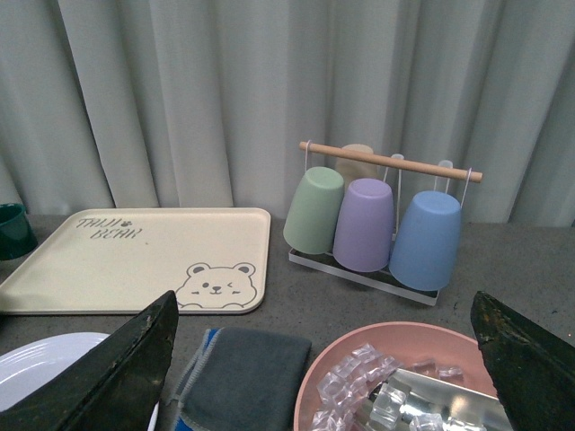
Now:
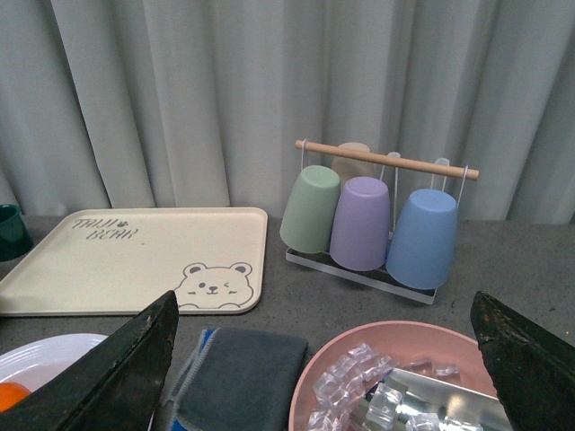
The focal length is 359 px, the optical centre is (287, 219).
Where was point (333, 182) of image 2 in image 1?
[337, 184]
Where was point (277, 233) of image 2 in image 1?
[280, 233]
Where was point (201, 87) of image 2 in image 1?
[206, 88]
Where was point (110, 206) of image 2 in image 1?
[114, 205]
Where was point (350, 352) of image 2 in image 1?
[354, 352]
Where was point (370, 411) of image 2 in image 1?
[374, 411]
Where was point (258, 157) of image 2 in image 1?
[261, 158]
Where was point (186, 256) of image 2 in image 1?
[189, 256]
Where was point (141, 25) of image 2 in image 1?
[147, 26]
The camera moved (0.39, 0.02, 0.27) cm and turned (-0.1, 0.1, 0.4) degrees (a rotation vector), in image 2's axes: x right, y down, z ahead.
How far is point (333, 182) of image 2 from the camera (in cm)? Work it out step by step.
Same point in image 1: (337, 184)
Lens distortion: small
Corrected for the turn = (337, 184) rotated by (0.1, -0.1, -0.4) degrees = (336, 183)
Shift in x = 336 - 333 = 3 px, too small to triangulate
Depth by eye ≈ 45.5 cm
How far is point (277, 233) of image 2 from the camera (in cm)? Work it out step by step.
Same point in image 1: (280, 233)
Lens distortion: small
Corrected for the turn = (280, 233) rotated by (0.1, -0.1, -0.4) degrees = (279, 232)
Shift in x = 279 - 277 = 2 px, too small to triangulate
Depth by eye ≈ 65.2 cm
